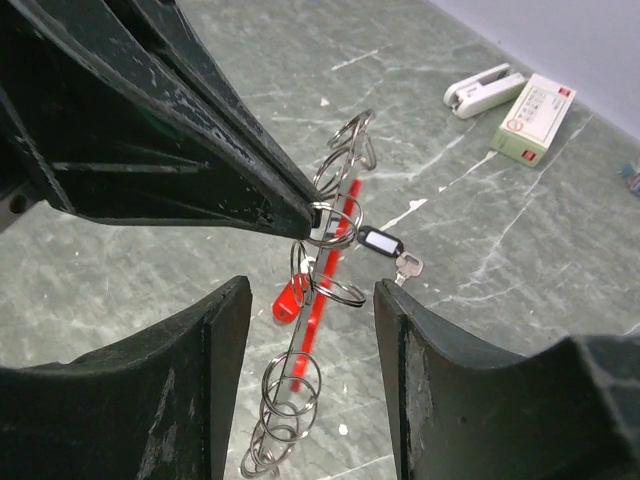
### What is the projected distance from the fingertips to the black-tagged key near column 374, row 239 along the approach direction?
0.160 m

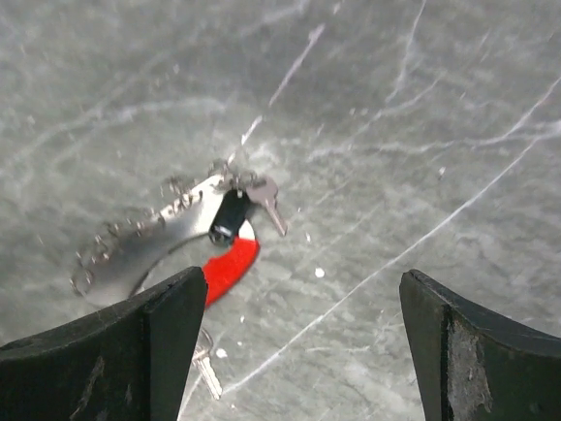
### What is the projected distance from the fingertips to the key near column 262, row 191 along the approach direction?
0.145 m

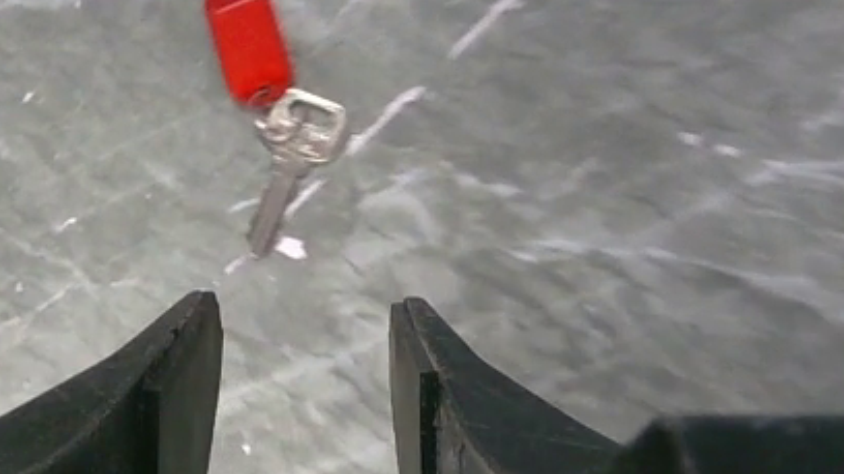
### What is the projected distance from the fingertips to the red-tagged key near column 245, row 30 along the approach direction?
0.128 m

